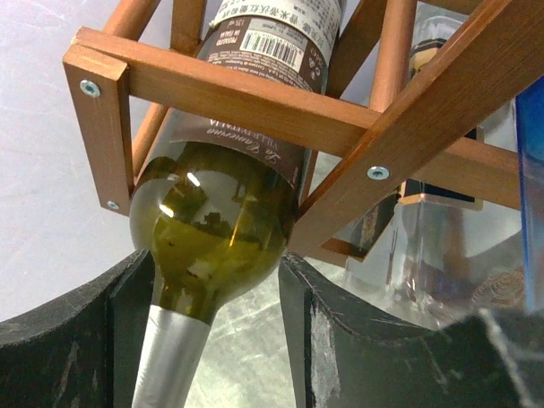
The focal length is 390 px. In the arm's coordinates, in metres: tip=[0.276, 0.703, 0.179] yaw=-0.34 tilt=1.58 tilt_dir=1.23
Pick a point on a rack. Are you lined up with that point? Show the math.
Rack: at (399, 134)
Where the gripper would land, going straight down: (216, 262)
Error right in the picture: about 0.076 m
Error up in the picture: about 0.010 m
Picture right, in the arm's axes = (cos(yaw), sin(yaw)) = (cos(-0.34), sin(-0.34)) = (0.943, -0.333)
Picture up, in the arm's axes = (-sin(yaw), cos(yaw)) = (0.333, 0.943)
Move = error right * picture right + error up * picture up = 0.076 * (0.943, -0.333) + 0.010 * (0.333, 0.943) = (0.075, -0.016) m
Goal = tip + move = (0.276, 0.703) + (0.075, -0.016) = (0.351, 0.687) m
Distance to move = sqrt(0.075^2 + (-0.016)^2) = 0.077 m
Lined up (within 0.02 m)? 0.077 >= 0.02, so no
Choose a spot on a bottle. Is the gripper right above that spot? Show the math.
Bottle: at (214, 199)
Where the gripper would land, going straight down: (216, 262)
Error right in the picture: about 0.008 m
Error up in the picture: about 0.019 m
Picture right, in the arm's axes = (cos(yaw), sin(yaw)) = (cos(-0.34), sin(-0.34)) = (0.943, -0.333)
Picture up, in the arm's axes = (-sin(yaw), cos(yaw)) = (0.333, 0.943)
Move = error right * picture right + error up * picture up = 0.008 * (0.943, -0.333) + 0.019 * (0.333, 0.943) = (0.014, 0.015) m
Goal = tip + move = (0.276, 0.703) + (0.014, 0.015) = (0.290, 0.718) m
Distance to move = sqrt(0.014^2 + 0.015^2) = 0.021 m
Lined up (within 0.02 m)? 0.021 >= 0.02, so no
